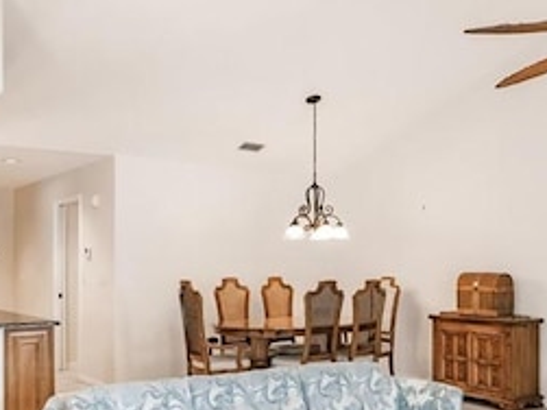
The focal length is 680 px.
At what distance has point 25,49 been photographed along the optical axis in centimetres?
506

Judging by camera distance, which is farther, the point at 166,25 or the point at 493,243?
the point at 493,243

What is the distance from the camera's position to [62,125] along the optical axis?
6324 mm

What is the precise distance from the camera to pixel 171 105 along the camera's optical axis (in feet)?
20.6

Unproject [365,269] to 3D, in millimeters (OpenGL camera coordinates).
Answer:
(1104, -790, -8036)

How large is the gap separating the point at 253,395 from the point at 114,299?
3.90m

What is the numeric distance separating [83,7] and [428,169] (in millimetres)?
4057

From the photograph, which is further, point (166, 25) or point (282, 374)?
point (166, 25)

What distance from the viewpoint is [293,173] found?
826 centimetres

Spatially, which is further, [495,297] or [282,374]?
[495,297]

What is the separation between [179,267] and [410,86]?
3.07m

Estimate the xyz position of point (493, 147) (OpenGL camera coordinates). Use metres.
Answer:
(2.18, 0.55, -6.72)

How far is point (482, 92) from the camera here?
6856 millimetres

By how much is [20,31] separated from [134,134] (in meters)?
1.98

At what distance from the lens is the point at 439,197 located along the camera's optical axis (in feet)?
23.7

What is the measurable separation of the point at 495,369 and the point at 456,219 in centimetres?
172

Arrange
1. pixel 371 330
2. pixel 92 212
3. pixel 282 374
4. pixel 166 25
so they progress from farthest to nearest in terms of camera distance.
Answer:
pixel 92 212 > pixel 371 330 > pixel 166 25 > pixel 282 374

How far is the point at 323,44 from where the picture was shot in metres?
5.72

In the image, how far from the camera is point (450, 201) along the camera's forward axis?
710cm

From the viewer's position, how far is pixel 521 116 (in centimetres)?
650

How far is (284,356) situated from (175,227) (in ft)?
6.77

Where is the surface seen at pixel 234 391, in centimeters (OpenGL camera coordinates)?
(-19, -93, -328)

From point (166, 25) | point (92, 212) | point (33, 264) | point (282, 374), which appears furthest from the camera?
point (33, 264)
